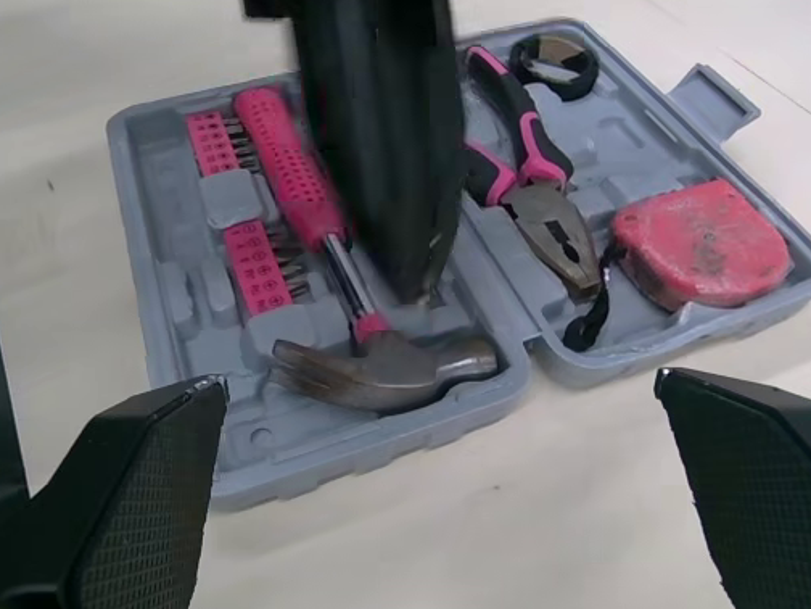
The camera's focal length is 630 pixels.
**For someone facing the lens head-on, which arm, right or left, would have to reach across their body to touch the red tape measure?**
Right.

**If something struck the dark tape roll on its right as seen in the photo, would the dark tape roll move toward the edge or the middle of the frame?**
The middle.

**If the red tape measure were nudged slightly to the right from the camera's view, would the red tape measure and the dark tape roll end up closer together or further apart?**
Further apart.

